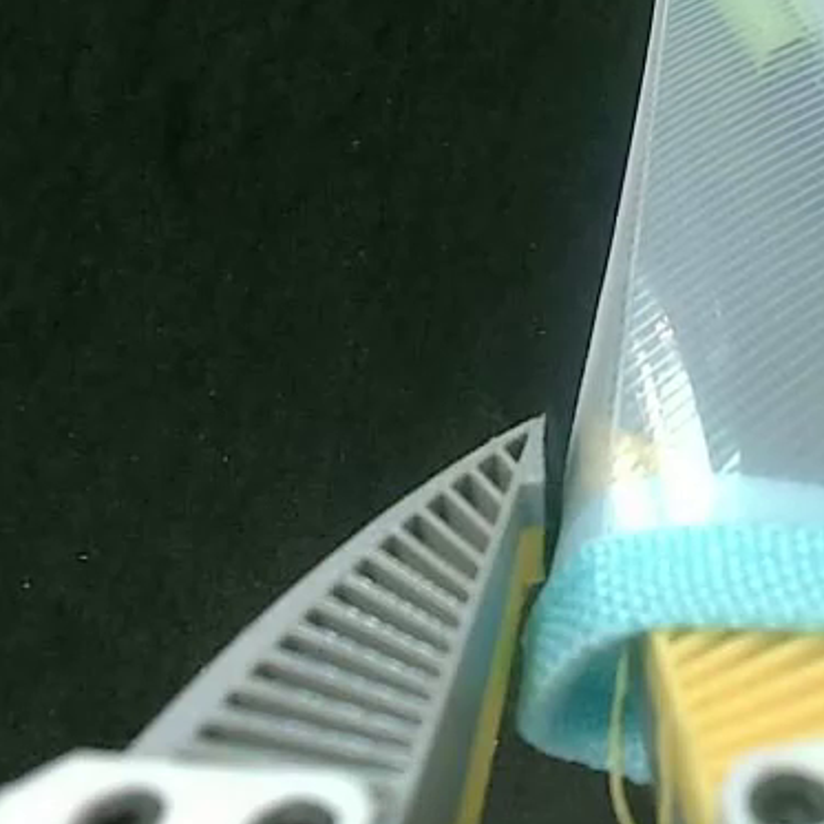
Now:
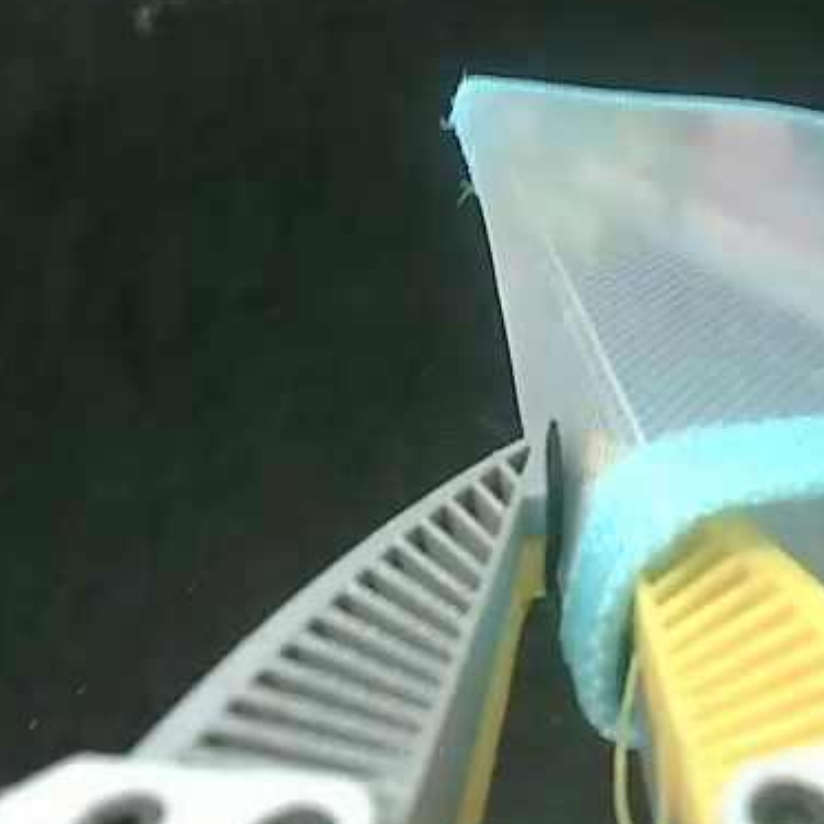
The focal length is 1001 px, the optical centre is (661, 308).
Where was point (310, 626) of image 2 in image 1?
on the gripper
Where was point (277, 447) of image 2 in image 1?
[340, 306]
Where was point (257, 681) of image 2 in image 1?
on the gripper
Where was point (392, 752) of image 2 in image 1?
on the gripper
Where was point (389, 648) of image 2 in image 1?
on the gripper
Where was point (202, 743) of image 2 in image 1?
on the gripper
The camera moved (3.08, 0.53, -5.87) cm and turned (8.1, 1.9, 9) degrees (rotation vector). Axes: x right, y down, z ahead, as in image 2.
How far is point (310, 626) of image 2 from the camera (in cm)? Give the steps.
In image 1: it moves with the camera, so can't triangulate
Depth ≈ 9.4 cm
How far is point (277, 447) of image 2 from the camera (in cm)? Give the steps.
In image 1: (340, 306)
Lens distortion: small
Corrected for the turn = (340, 306) rotated by (-8.1, -1.9, -9) degrees = (313, 503)
Parallax in y = 503 − 447 = 56 px
Pixels from centre = 503 − 308 = 195 px
Depth = (focal length × move down − pixels from centre × move ahead) ÷ parallax = (1001 × 0.53 − 195 × (-5.87)) ÷ 56 = (530.53 − (-1144.65)) ÷ 56 = 1675.18 ÷ 56 = 29.9 cm
